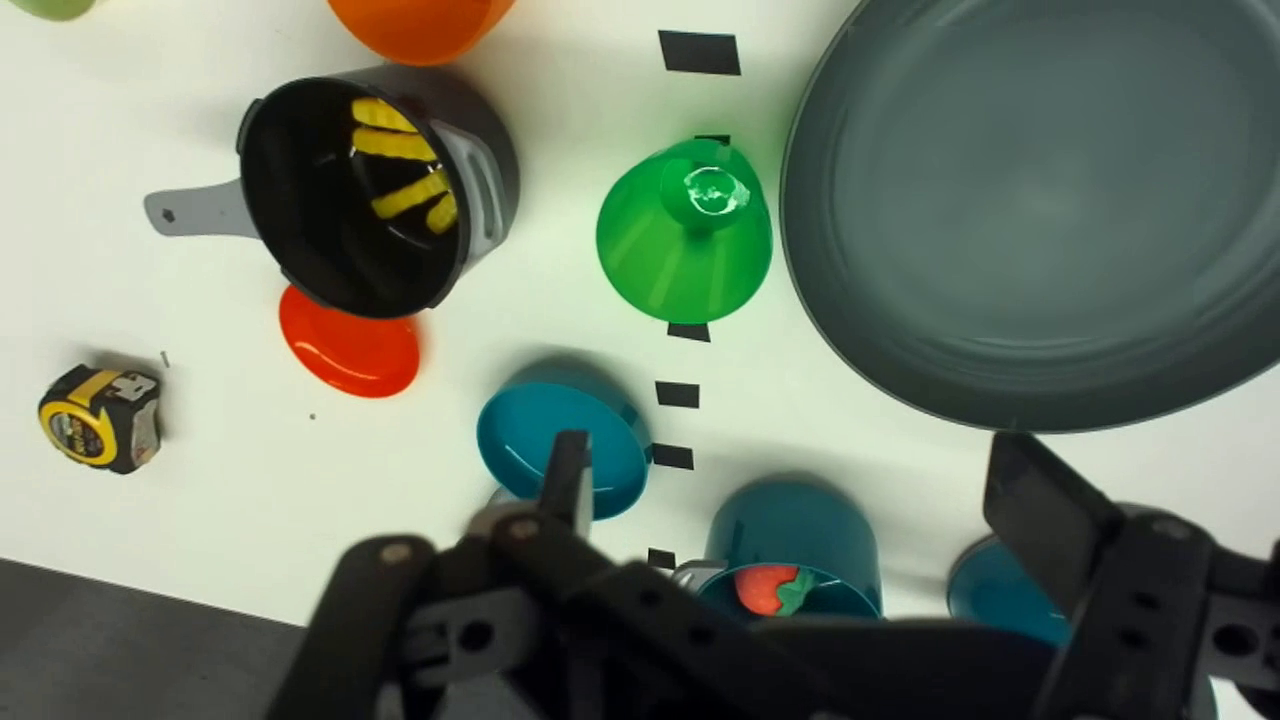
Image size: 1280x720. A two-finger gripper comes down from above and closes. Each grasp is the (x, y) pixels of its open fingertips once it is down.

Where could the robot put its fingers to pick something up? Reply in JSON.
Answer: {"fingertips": [[558, 449], [574, 345]]}

